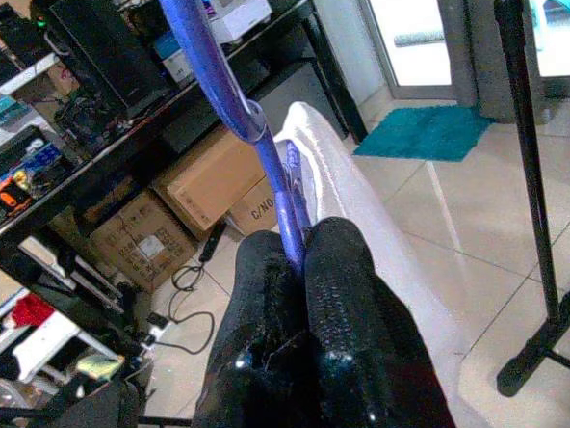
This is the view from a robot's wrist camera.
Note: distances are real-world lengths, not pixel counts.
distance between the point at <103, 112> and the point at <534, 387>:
146.4 cm
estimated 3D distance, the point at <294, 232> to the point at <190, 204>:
143.2 cm
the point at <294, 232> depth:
8.6 cm
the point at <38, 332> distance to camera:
152.9 cm
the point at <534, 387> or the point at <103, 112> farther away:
the point at <103, 112>
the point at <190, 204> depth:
147.3 cm
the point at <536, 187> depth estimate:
66.9 cm
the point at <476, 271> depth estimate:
105.8 cm
